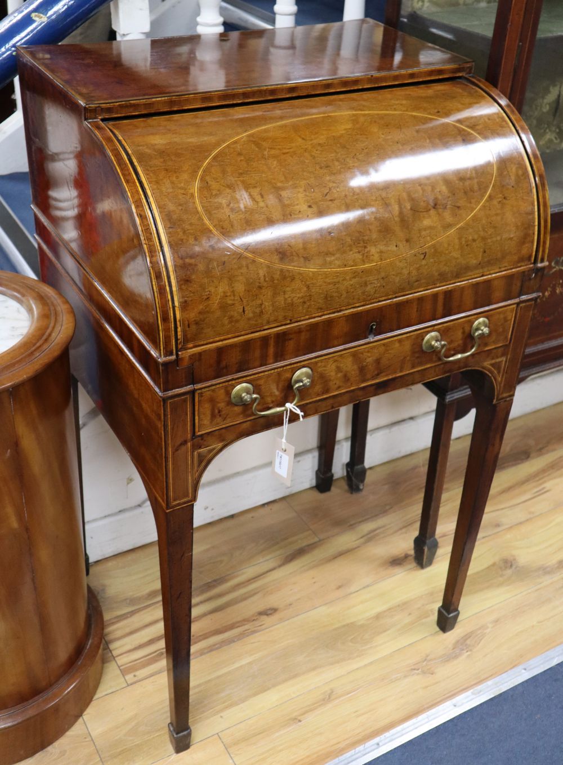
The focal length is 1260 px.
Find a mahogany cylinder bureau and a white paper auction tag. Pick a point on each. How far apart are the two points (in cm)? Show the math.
Mahogany cylinder bureau: pixel (281, 250), depth ≈ 184.8 cm
White paper auction tag: pixel (283, 461), depth ≈ 203.8 cm
Offset across the image ≈ 32.1 cm
Depth offset = 203.8 - 184.8 = 19.0 cm
Distance = √(offset across the image² + depth offset²) = √(32.1² + 19.0²) = 37.3 cm
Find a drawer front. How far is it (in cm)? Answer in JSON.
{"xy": [354, 369], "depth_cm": 203.1}
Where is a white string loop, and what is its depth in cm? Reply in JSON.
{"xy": [287, 420], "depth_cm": 200.4}
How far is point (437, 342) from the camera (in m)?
2.088
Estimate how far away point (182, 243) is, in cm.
178.1
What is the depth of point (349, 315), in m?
1.957
